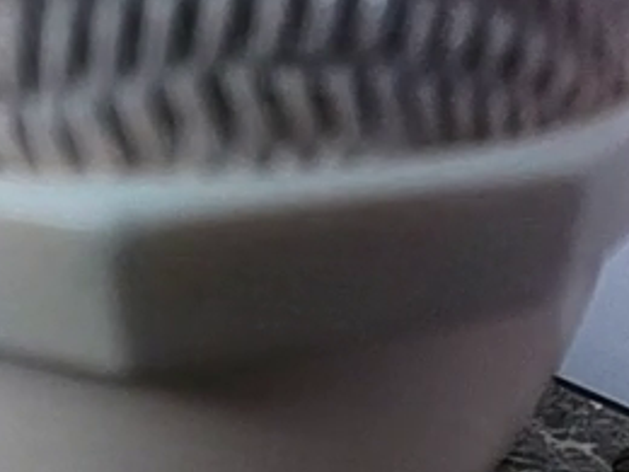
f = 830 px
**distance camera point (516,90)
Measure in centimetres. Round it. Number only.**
4

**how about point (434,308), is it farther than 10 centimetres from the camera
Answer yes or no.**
No

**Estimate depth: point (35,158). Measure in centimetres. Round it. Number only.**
4

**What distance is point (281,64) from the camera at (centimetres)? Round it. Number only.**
4

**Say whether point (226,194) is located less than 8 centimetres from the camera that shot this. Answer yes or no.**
Yes

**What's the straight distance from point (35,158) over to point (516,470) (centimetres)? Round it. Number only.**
75

